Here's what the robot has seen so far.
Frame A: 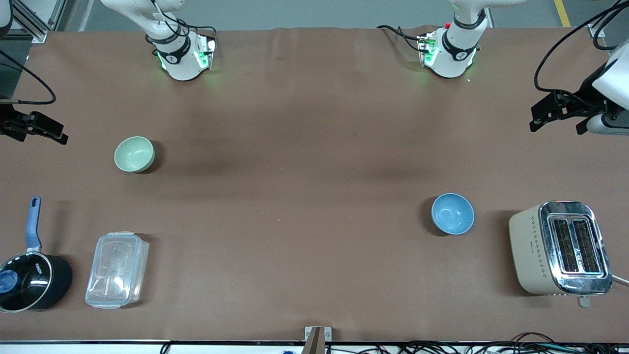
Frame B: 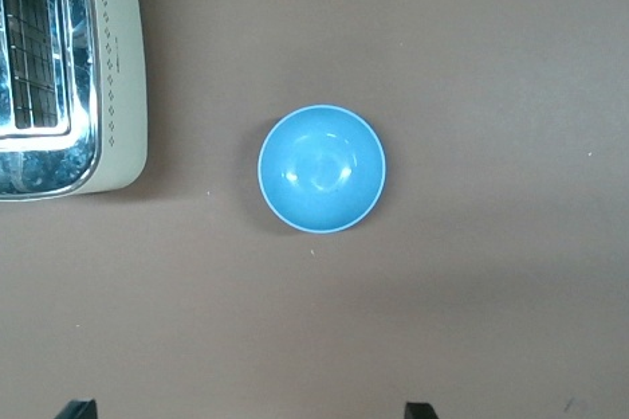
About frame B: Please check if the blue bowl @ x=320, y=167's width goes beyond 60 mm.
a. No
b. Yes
b
